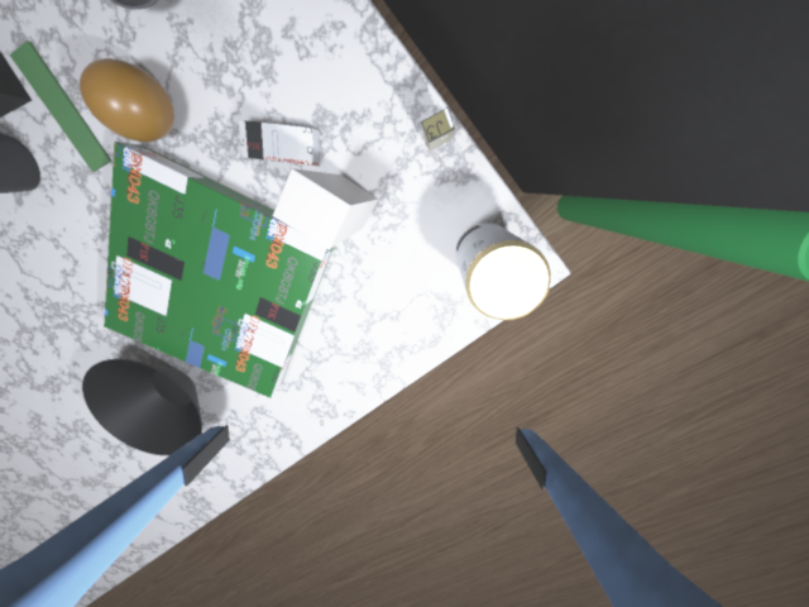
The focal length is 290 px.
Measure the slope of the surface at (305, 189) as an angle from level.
0 degrees
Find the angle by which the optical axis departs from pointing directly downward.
23 degrees
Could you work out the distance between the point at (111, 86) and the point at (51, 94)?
14.7 cm
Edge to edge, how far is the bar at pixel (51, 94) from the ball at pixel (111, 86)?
6.1 cm
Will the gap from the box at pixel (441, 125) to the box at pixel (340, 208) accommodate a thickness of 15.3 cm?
no
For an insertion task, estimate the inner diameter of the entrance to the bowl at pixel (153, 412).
16.9 cm
